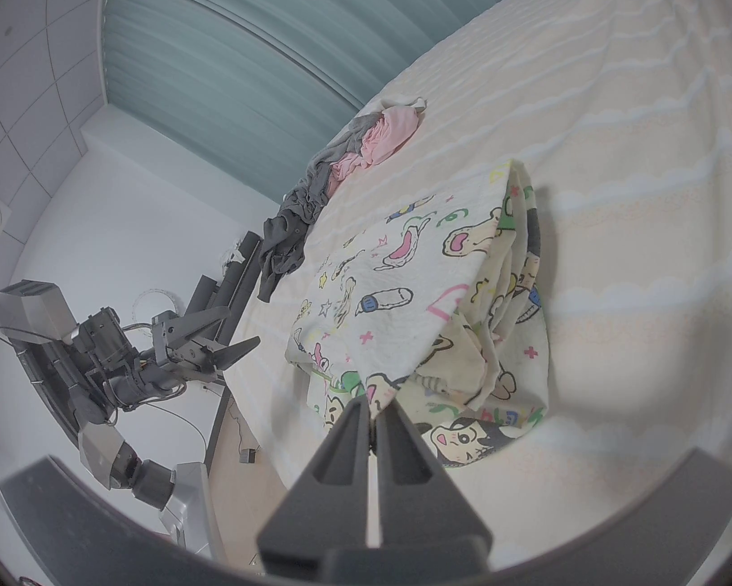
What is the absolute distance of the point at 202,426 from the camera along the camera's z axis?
1981mm

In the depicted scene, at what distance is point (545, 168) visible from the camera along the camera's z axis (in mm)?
151

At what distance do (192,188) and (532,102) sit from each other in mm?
2738

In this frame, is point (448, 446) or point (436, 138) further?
point (436, 138)

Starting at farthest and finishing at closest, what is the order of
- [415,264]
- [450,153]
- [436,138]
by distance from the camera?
[436,138] → [450,153] → [415,264]

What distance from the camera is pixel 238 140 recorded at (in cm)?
166.7

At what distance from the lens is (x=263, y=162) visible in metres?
1.896

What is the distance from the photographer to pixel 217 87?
117.7 centimetres

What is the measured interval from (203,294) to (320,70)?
214.3 cm

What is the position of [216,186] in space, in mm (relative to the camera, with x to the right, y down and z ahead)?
(-1580, -1091, 2037)

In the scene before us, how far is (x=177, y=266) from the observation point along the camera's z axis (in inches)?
77.12

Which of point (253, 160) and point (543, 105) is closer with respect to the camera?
point (543, 105)

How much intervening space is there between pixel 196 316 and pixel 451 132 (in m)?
0.407

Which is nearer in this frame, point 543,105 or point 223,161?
point 543,105

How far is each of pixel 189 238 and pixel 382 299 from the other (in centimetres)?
268.9

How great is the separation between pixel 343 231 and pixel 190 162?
2.591 metres

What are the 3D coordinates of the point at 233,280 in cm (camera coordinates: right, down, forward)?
(-134.3, -10.6, 215.5)

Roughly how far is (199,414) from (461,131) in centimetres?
297.1

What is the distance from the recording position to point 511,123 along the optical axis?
0.196 meters

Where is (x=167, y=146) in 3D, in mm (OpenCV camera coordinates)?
(-2091, -1482, 1667)

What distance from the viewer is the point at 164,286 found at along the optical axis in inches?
74.26

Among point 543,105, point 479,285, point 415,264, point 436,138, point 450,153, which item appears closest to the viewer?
point 479,285

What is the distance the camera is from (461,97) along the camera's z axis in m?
0.305
